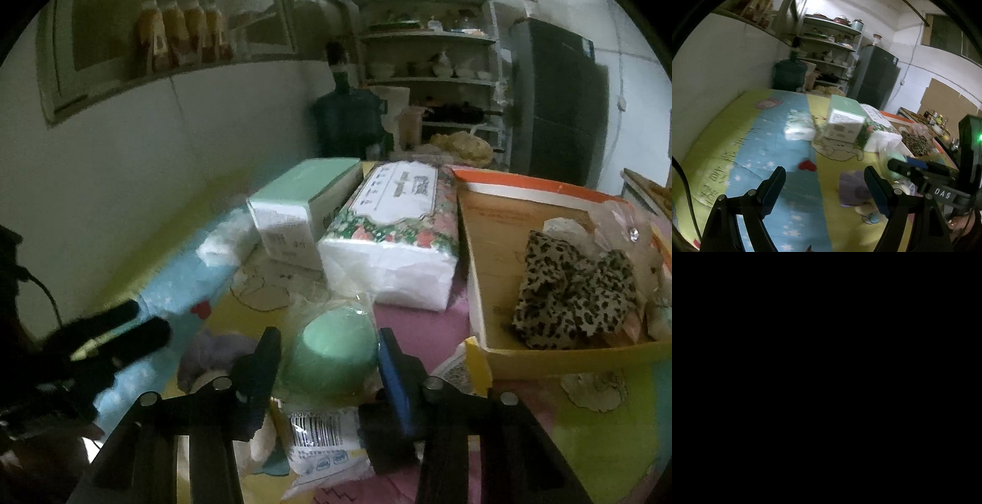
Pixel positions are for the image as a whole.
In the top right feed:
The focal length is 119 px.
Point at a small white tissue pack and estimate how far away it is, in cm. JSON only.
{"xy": [800, 128], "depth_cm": 19.4}
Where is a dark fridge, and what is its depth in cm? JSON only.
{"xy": [877, 77], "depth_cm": 172.4}
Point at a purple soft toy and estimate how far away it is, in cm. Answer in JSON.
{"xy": [852, 188], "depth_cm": 12.9}
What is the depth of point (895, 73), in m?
1.80
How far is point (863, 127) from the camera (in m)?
0.23
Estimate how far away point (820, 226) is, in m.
0.10
